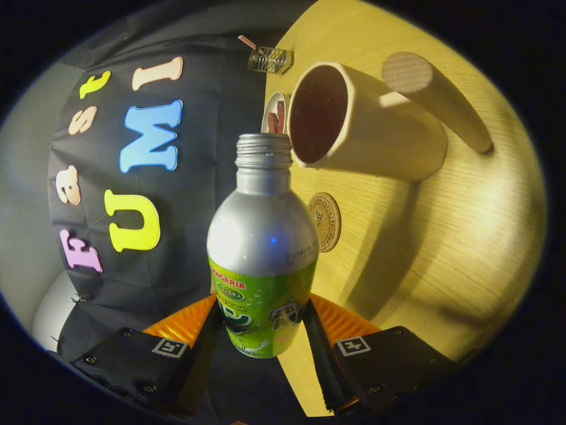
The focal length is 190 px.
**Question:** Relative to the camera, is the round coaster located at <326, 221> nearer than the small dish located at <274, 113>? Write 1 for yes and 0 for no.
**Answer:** 1

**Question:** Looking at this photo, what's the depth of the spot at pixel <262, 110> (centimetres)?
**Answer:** 67.3 cm.

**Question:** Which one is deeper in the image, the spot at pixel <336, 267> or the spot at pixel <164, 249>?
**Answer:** The spot at pixel <164, 249>.

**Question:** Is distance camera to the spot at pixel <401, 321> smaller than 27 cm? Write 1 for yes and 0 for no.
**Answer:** 1

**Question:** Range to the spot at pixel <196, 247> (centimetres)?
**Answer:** 75.5 cm.

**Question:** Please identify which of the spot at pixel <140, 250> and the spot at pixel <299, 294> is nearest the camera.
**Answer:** The spot at pixel <299, 294>.

